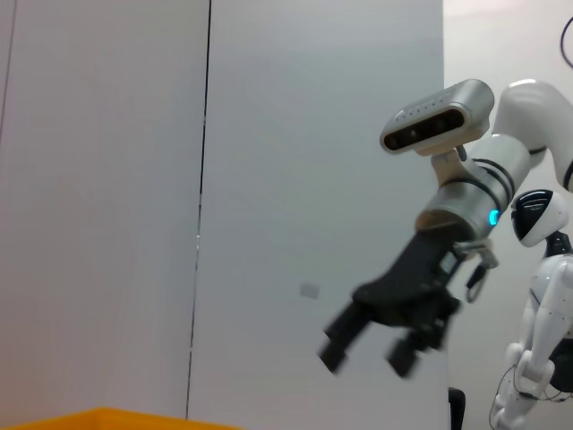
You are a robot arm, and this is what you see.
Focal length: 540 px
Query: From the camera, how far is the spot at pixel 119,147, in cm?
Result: It's about 74.6 cm away.
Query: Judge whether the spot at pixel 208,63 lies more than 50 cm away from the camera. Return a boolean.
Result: true
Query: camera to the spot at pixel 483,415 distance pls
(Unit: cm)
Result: Looks like 238.4 cm.
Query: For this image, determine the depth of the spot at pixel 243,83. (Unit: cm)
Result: The depth is 93.9 cm.
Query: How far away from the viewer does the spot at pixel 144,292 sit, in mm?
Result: The spot at pixel 144,292 sits about 791 mm away.
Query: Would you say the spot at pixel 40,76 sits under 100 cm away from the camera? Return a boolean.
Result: true
